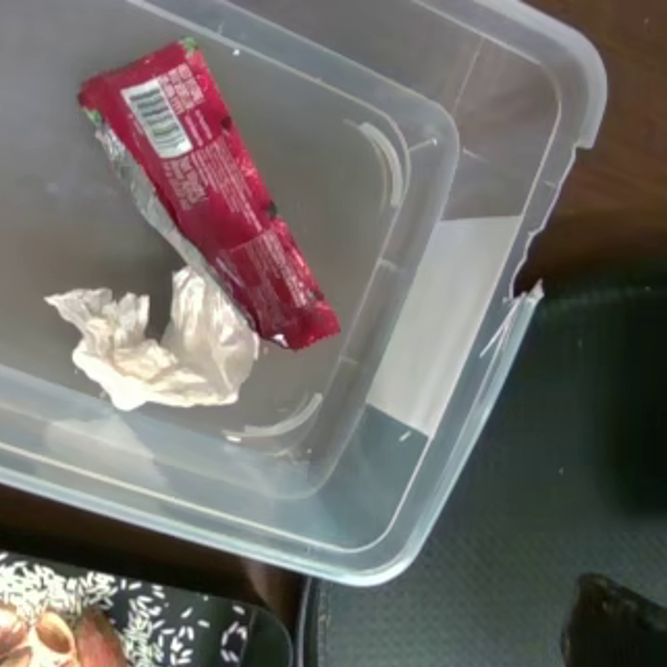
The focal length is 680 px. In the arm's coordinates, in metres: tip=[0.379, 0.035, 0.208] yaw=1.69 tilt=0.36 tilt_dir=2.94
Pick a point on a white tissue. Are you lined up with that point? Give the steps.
White tissue: pixel (183, 372)
Spot straight below the gripper: (187, 406)
Gap right in the image ~ -0.001 m
Gap up in the image ~ 0.013 m
Image right, in the arm's axes = (cos(yaw), sin(yaw)) = (cos(1.69), sin(1.69)) = (-0.119, 0.993)
Image up, in the arm's axes = (-sin(yaw), cos(yaw)) = (-0.993, -0.119)
Move = gap right * image right + gap up * image up = -0.001 * (-0.119, 0.993) + 0.013 * (-0.993, -0.119) = (-0.013, -0.003) m
Target = tip + move = (0.379, 0.035) + (-0.013, -0.003) = (0.366, 0.032) m
Distance to move = sqrt((-0.013)**2 + (-0.003)**2) = 0.013 m
Lined up (within 0.02 m)? 0.013 < 0.02, so yes
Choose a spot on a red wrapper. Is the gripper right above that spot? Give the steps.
Red wrapper: pixel (183, 163)
Spot straight below the gripper: (187, 406)
Gap right in the image ~ -0.002 m
Gap up in the image ~ 0.097 m
Image right, in the arm's axes = (cos(yaw), sin(yaw)) = (cos(1.69), sin(1.69)) = (-0.119, 0.993)
Image up, in the arm's axes = (-sin(yaw), cos(yaw)) = (-0.993, -0.119)
Move = gap right * image right + gap up * image up = -0.002 * (-0.119, 0.993) + 0.097 * (-0.993, -0.119) = (-0.096, -0.014) m
Target = tip + move = (0.379, 0.035) + (-0.096, -0.014) = (0.283, 0.021) m
Distance to move = sqrt((-0.096)**2 + (-0.014)**2) = 0.097 m
Lined up (within 0.02 m)? 0.097 >= 0.02, so no
